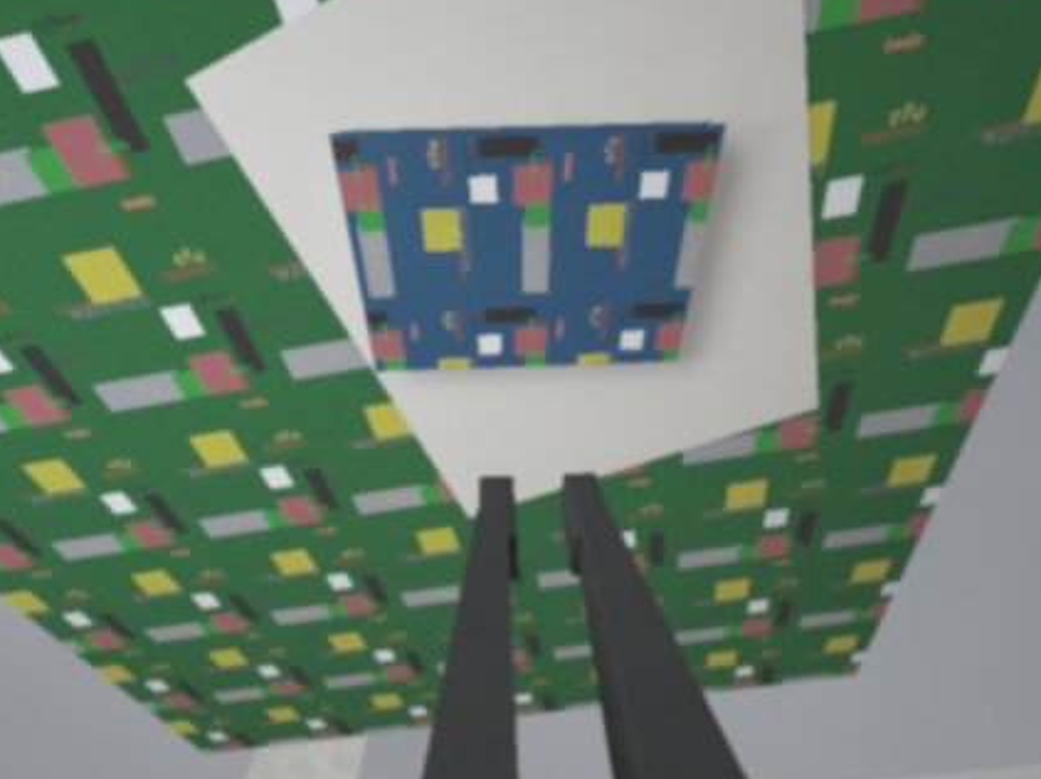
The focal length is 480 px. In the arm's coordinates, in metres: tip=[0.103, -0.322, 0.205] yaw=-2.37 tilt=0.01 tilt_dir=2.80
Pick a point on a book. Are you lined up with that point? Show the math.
Book: at (526, 240)
Going straight down, the gripper lands at: (507, 261)
Offset right in the picture ≈ 0.013 m
Offset up in the picture ≈ 0.013 m
Picture right, in the arm's axes = (cos(yaw), sin(yaw)) = (cos(-2.37), sin(-2.37)) = (-0.717, -0.697)
Picture up, in the arm's axes = (-sin(yaw), cos(yaw)) = (0.697, -0.717)
Move = offset right × picture right + offset up × picture up = 0.013 × (-0.717, -0.697) + 0.013 × (0.697, -0.717) = (0.000, -0.018) m
Target = tip + move = (0.103, -0.322) + (0.000, -0.018) = (0.103, -0.340) m
Distance to move = √(0.000² + (-0.018)²) = 0.018 m
Lined up (within 0.02 m)? 0.018 < 0.02, so yes
